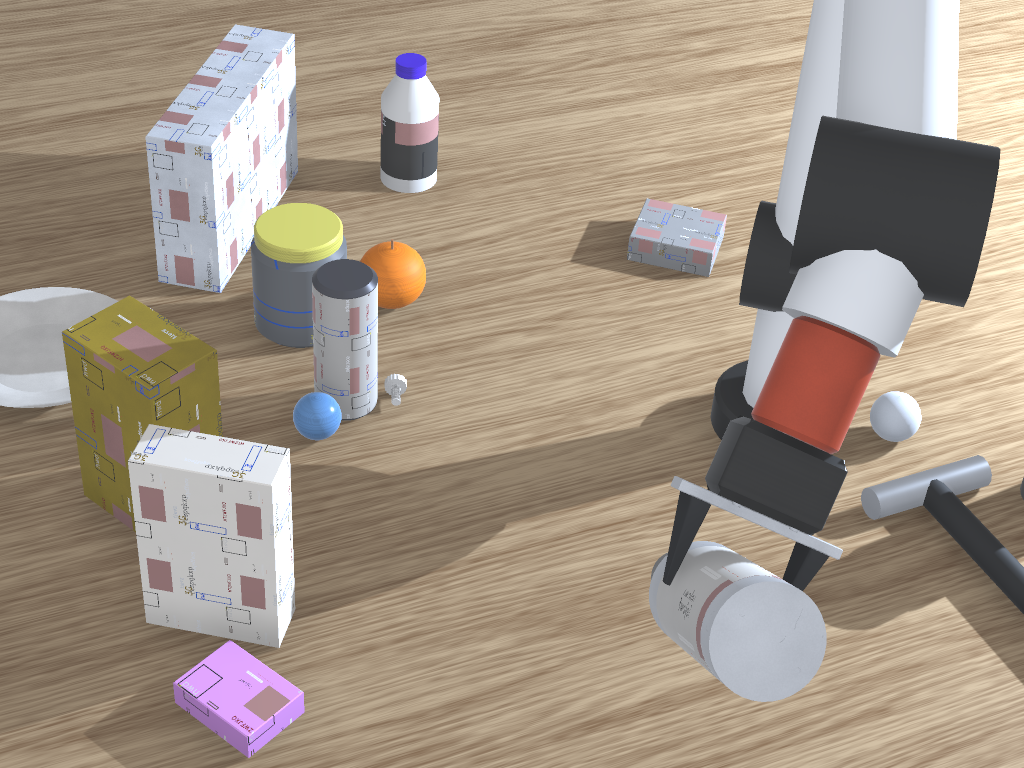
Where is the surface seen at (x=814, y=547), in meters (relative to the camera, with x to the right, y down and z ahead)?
(0.159, 0.086, 0.888)

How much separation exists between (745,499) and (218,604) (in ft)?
1.57

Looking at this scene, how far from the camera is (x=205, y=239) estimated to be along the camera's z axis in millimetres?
1523

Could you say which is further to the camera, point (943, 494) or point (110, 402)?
point (943, 494)

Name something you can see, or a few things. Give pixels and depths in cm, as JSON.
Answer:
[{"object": "jar", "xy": [291, 268], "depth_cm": 144.3}, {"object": "ball", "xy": [895, 416], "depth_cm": 141.7}]

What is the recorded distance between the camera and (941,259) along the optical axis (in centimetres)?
85.2

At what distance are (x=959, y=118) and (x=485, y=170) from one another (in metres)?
0.55

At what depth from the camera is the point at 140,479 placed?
1.15 meters

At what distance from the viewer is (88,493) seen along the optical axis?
133.1cm

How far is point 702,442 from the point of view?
1.43 meters

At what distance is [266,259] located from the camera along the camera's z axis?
4.755 feet

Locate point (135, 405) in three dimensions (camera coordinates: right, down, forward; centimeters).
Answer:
(-27.0, 1.5, 121.4)

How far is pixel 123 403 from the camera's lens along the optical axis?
1225 mm

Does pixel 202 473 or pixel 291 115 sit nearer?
pixel 202 473

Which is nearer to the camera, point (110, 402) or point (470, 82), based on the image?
point (110, 402)

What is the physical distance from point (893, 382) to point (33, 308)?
0.77m

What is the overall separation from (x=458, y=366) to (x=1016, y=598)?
20.07 inches

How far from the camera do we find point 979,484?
1.39 meters
